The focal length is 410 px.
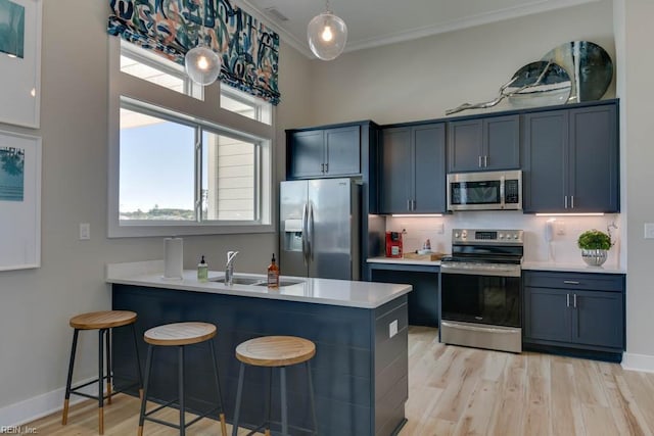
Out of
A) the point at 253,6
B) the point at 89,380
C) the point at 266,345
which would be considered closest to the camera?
the point at 266,345

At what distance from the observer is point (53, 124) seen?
271cm

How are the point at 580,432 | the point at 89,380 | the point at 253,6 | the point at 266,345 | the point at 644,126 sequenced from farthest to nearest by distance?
the point at 253,6 > the point at 644,126 > the point at 89,380 > the point at 580,432 > the point at 266,345

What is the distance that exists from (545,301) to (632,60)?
2.26m

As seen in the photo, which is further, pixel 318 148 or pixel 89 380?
pixel 318 148

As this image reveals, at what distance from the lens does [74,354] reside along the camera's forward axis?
8.40ft

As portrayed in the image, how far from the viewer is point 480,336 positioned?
13.2 ft

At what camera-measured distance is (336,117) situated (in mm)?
5621

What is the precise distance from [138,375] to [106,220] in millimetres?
1143

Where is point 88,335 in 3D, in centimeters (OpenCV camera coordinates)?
(-171, 84, 291)

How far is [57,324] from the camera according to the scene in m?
2.72

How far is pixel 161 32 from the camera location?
3393mm

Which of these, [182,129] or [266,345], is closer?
[266,345]

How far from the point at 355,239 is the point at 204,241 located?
1.65m

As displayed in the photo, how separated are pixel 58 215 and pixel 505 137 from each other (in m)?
4.08

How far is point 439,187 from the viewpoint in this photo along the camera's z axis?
4605 mm

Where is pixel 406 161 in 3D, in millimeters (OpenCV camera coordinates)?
(935, -663, 4789)

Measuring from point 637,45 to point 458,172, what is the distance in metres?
1.86

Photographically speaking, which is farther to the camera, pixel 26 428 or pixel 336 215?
pixel 336 215

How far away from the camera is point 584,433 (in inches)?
95.2

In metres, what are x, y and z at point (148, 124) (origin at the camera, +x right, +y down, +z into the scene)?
(-1.54, -0.81, 3.49)

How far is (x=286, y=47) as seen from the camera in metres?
5.19

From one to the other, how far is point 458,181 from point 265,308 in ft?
9.54
